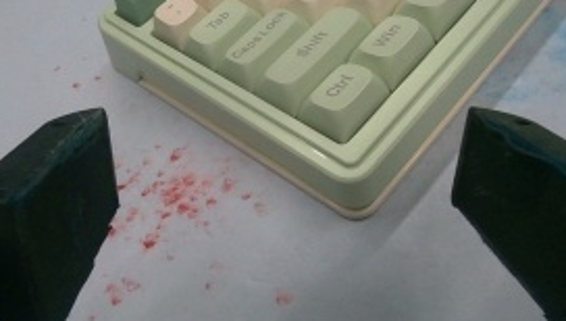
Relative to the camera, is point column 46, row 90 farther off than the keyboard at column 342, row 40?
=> yes
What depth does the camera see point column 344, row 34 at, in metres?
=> 0.143
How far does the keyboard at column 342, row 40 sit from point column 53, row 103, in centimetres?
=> 14.9
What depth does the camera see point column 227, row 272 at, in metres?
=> 0.140
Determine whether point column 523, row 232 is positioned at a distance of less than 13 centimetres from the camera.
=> yes
